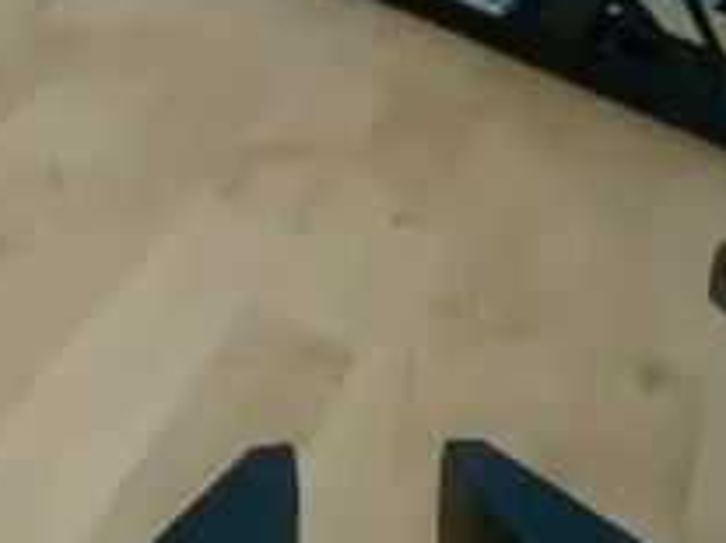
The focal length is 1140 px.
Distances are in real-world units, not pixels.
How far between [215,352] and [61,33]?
23.5 centimetres

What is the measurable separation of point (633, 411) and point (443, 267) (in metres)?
0.11

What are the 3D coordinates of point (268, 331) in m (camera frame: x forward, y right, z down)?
(0.465, -0.040, 0.025)

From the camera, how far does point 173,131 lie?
0.55m

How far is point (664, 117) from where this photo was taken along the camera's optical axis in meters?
0.70

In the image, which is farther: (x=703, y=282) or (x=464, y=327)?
(x=703, y=282)

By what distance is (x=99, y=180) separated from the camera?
0.51m

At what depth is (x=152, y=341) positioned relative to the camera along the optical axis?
44.2 cm

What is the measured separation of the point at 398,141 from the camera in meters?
0.60

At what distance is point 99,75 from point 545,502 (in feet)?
1.69

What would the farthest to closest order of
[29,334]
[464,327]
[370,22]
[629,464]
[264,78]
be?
[370,22] → [264,78] → [464,327] → [629,464] → [29,334]

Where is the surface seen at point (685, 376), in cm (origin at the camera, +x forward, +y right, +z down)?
(52.4, 14.4, 4.8)

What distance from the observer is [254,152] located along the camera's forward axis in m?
0.56

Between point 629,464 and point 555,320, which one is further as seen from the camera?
point 555,320

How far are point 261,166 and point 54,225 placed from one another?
116 mm

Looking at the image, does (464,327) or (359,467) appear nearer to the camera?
(359,467)

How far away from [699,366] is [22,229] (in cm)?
30.9

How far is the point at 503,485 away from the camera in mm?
96

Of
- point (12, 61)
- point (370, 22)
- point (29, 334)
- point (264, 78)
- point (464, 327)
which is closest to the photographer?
point (29, 334)

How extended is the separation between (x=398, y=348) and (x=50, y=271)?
0.484 ft

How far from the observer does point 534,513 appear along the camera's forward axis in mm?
89

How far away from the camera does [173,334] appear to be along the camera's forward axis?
44.8 centimetres

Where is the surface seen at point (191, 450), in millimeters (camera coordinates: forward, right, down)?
(406, -63, 65)
